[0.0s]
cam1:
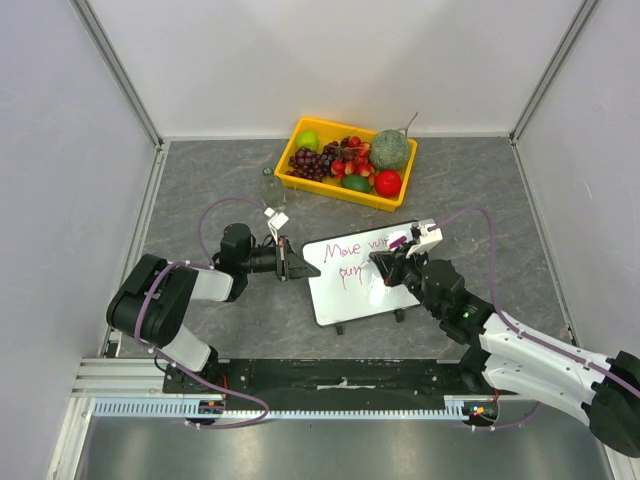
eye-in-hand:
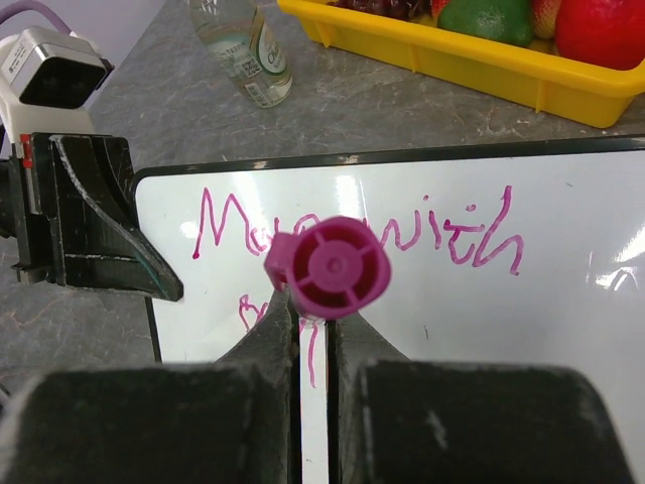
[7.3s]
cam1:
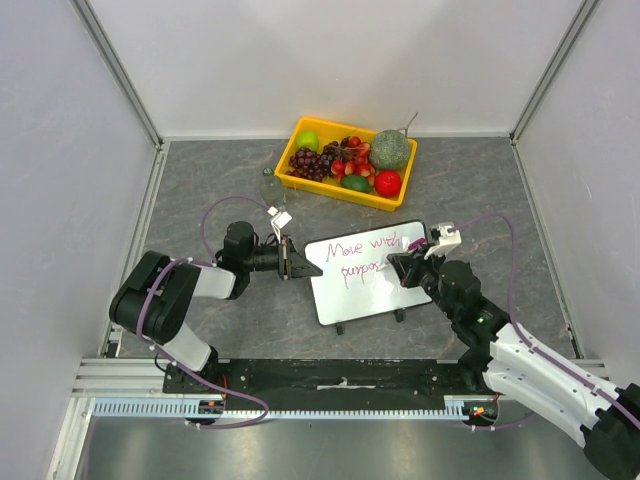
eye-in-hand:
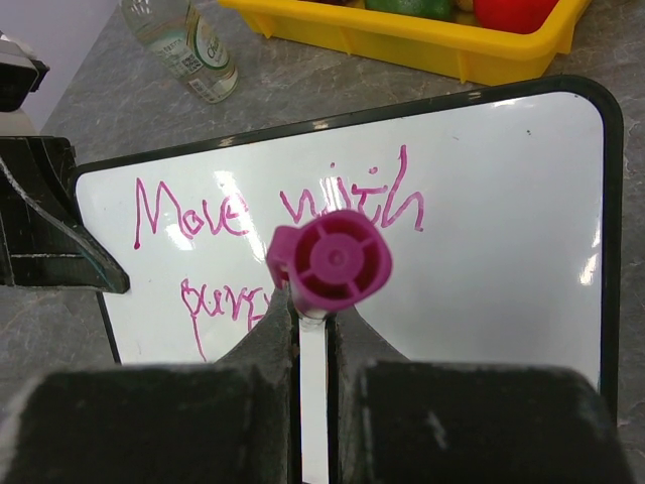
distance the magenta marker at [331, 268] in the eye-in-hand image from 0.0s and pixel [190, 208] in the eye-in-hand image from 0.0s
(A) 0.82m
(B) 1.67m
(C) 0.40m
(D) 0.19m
D
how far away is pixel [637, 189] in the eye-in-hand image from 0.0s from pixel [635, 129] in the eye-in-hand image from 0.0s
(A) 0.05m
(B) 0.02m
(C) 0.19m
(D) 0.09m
C
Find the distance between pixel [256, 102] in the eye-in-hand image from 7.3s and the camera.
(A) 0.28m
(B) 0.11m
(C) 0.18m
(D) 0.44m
D
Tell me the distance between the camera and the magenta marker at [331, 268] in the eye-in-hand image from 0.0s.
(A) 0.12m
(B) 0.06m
B
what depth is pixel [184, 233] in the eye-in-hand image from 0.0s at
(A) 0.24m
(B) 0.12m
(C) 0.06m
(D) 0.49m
A
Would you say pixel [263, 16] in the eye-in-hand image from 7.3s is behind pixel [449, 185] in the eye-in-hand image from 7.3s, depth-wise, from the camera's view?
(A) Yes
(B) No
A
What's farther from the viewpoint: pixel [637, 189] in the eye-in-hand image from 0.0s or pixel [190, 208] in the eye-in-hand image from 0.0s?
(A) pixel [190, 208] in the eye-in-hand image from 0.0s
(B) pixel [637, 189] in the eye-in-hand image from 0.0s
A
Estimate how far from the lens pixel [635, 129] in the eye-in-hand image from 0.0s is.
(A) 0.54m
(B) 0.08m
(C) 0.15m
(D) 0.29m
D
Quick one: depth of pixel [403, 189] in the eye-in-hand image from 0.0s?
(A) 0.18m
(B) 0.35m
A
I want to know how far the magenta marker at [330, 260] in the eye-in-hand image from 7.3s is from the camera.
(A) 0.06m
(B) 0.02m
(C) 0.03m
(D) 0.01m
A
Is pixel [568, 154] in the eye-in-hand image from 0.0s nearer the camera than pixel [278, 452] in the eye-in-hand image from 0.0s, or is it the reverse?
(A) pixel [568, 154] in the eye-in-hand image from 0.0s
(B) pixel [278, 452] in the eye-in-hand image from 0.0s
B
